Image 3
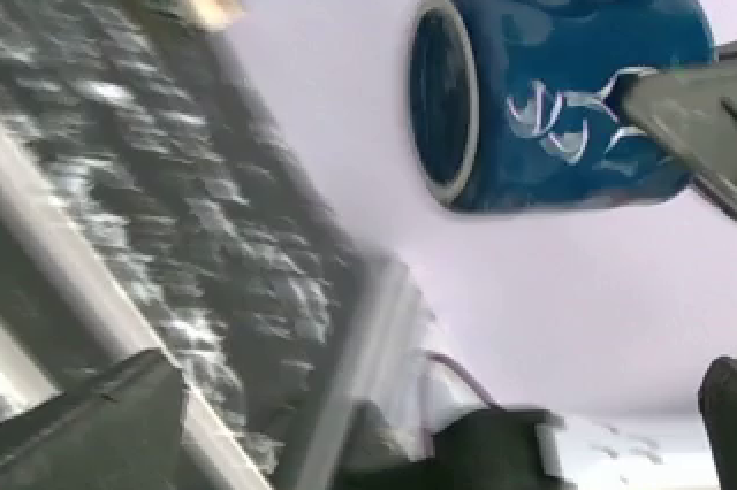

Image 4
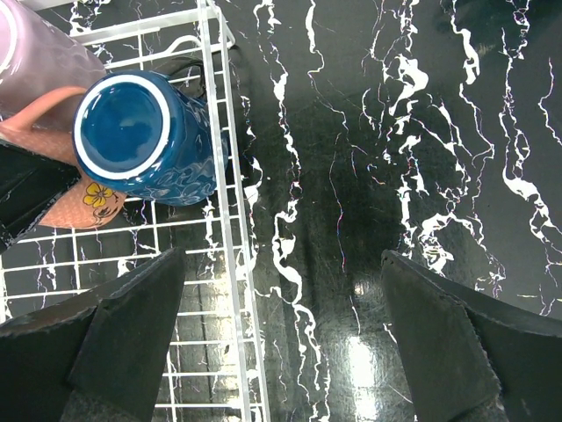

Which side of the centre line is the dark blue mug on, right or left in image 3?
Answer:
right
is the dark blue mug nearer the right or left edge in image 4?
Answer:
left
